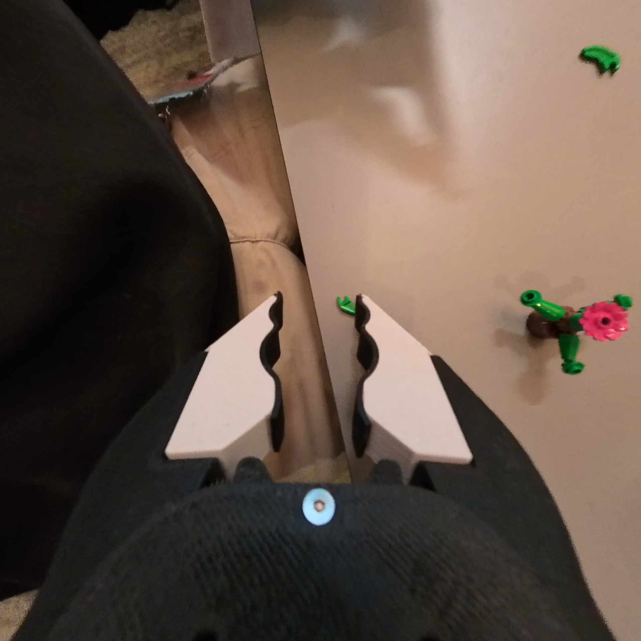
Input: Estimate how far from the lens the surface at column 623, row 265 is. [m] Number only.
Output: 0.133
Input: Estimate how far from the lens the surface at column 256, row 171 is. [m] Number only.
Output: 0.216
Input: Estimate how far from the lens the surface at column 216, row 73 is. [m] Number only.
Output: 0.237
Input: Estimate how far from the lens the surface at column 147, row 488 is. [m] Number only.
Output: 0.056
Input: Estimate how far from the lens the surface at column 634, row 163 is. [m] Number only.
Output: 0.133
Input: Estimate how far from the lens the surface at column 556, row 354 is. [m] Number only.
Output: 0.137
